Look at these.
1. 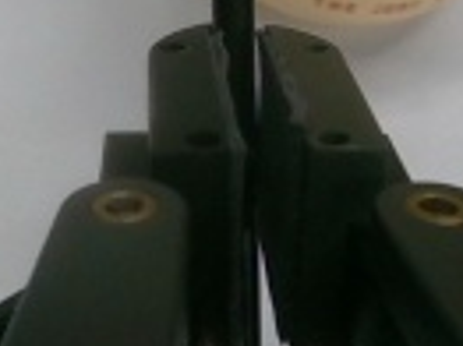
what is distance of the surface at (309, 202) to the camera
Around 8.8 centimetres.
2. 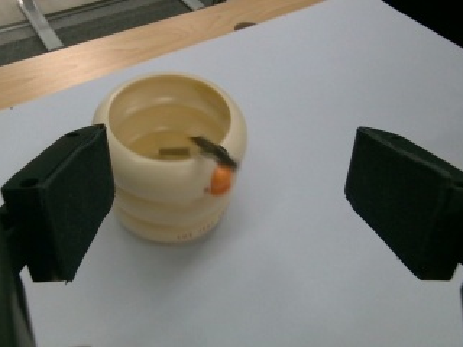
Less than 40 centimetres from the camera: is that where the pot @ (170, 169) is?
yes
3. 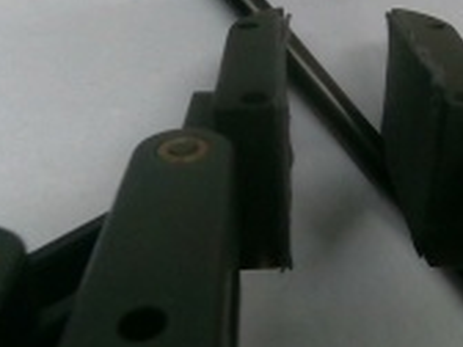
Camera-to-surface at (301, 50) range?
10.6 centimetres, roughly.
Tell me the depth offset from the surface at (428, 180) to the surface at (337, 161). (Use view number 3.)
Roughly 3.0 centimetres farther from the camera.
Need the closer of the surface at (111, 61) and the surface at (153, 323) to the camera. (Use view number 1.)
It looks like the surface at (153, 323) is nearer.
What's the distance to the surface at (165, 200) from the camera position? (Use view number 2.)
18.7 centimetres.
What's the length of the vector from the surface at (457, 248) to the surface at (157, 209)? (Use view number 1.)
The distance is about 3.0 centimetres.
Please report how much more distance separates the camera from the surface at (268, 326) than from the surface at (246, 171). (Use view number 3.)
Roughly 3.0 centimetres.
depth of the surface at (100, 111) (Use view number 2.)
19.5 centimetres or so.
